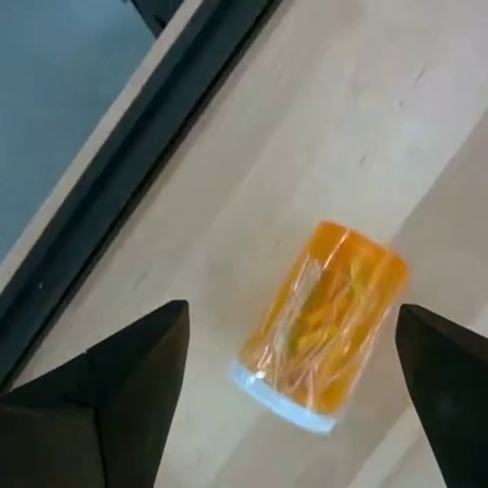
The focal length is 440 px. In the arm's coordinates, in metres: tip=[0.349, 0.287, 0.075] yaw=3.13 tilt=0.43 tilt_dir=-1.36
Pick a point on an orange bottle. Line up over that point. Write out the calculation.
Orange bottle: pixel (307, 351)
Going straight down, the gripper lands at: (297, 312)
Offset right in the picture: about 0.003 m
Offset up in the picture: about -0.014 m
Picture right, in the arm's axes = (cos(yaw), sin(yaw)) = (cos(3.13), sin(3.13)) = (-1.000, 0.012)
Picture up, in the arm's axes = (-sin(yaw), cos(yaw)) = (-0.012, -1.000)
Move = offset right * picture right + offset up * picture up = 0.003 * (-1.000, 0.012) + (-0.014) * (-0.012, -1.000) = (-0.003, 0.014) m
Target = tip + move = (0.349, 0.287) + (-0.003, 0.014) = (0.346, 0.301) m
Length of the move = sqrt((-0.003)^2 + 0.014^2) = 0.014 m
Lined up before moving (within 0.02 m)? 0.014 < 0.02, so yes
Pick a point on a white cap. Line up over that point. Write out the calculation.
White cap: pixel (315, 422)
Going straight down, the gripper lands at: (297, 312)
Offset right in the picture: about 0.006 m
Offset up in the picture: about -0.038 m
Picture right, in the arm's axes = (cos(yaw), sin(yaw)) = (cos(3.13), sin(3.13)) = (-1.000, 0.012)
Picture up, in the arm's axes = (-sin(yaw), cos(yaw)) = (-0.012, -1.000)
Move = offset right * picture right + offset up * picture up = 0.006 * (-1.000, 0.012) + (-0.038) * (-0.012, -1.000) = (-0.006, 0.038) m
Target = tip + move = (0.349, 0.287) + (-0.006, 0.038) = (0.343, 0.325) m
Length of the move = sqrt((-0.006)^2 + 0.038^2) = 0.038 m
Lined up before moving (within 0.02 m)? 0.038 >= 0.02, so no
